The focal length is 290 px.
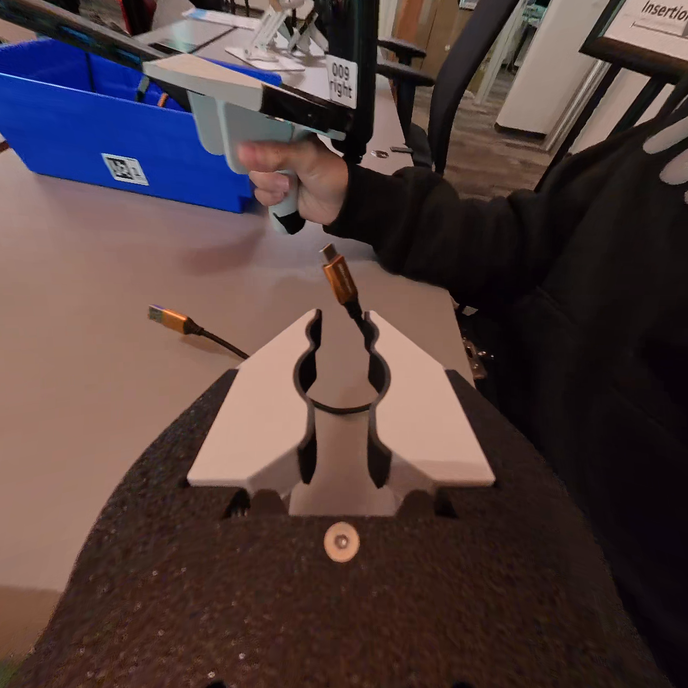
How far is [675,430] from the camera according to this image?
194 mm

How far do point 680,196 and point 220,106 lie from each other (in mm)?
341

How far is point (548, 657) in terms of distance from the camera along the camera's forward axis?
39 millimetres

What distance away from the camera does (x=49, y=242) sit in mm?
295

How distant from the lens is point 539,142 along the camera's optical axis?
3359mm

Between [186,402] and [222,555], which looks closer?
[222,555]

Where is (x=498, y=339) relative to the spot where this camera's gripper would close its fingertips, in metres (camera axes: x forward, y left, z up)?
(0.209, -0.194, -0.009)

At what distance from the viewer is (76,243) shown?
0.299 metres

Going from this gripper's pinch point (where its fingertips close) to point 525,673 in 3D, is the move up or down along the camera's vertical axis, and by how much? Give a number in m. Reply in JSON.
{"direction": "down", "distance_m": 0.057}

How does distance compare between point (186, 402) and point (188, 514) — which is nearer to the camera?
point (188, 514)

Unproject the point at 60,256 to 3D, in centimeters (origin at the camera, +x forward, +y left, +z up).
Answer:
(28.6, 28.1, 8.7)

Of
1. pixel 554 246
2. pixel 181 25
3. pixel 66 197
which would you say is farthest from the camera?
pixel 181 25

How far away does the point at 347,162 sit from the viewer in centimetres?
28.0

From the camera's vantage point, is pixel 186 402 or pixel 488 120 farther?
pixel 488 120

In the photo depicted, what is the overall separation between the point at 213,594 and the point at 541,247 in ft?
1.284

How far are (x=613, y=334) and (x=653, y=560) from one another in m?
0.159

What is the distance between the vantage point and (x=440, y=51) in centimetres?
402.3

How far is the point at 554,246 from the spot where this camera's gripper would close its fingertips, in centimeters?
30.0

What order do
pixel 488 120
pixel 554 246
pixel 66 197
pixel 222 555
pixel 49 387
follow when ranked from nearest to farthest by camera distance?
pixel 222 555 < pixel 49 387 < pixel 554 246 < pixel 66 197 < pixel 488 120

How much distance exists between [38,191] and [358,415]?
17.94 inches

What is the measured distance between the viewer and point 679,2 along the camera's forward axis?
397mm

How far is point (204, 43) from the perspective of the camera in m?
0.902

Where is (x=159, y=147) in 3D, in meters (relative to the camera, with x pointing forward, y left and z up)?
(0.312, 0.200, 0.213)

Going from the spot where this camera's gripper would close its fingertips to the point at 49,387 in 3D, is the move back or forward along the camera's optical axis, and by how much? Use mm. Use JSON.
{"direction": "forward", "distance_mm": 57}

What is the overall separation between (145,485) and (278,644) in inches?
1.65

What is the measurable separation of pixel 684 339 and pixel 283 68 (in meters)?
1.118

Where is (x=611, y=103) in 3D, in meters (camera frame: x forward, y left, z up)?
(2.465, -2.287, 2.052)
